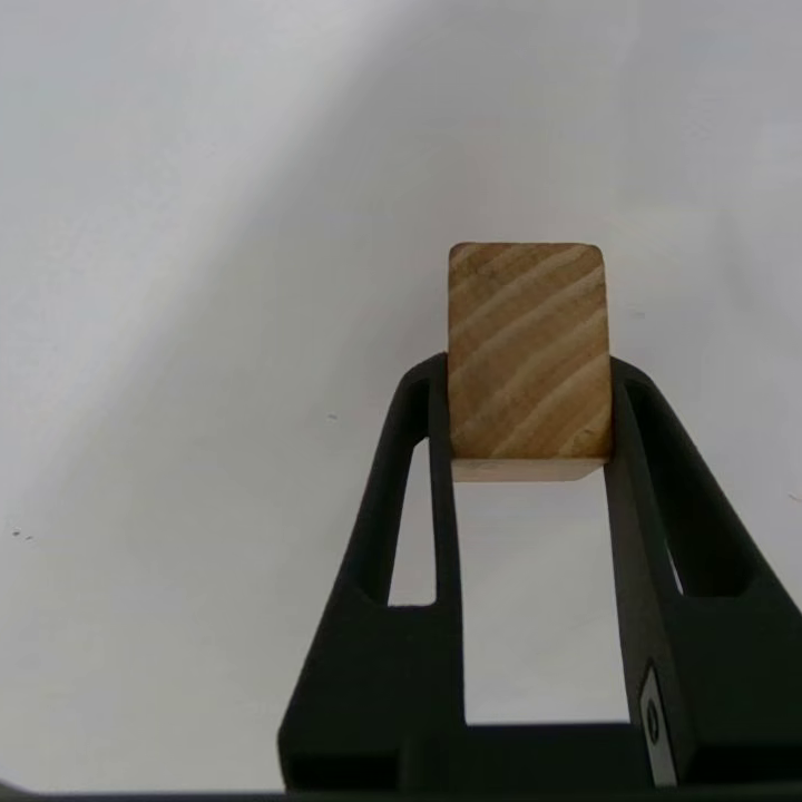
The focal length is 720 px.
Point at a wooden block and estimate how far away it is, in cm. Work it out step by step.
Position in the image: (528, 332)
Edges: (448, 362), (608, 362)
Span in pixels = 608 - 448 = 160 px
Actual span ~ 2.5 cm
Distance from the camera = focal length * actual span / span in pixels = 720 * 2.5 / 160 = 11.2 cm
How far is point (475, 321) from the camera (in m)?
0.112
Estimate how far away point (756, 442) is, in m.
0.224
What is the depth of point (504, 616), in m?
0.262
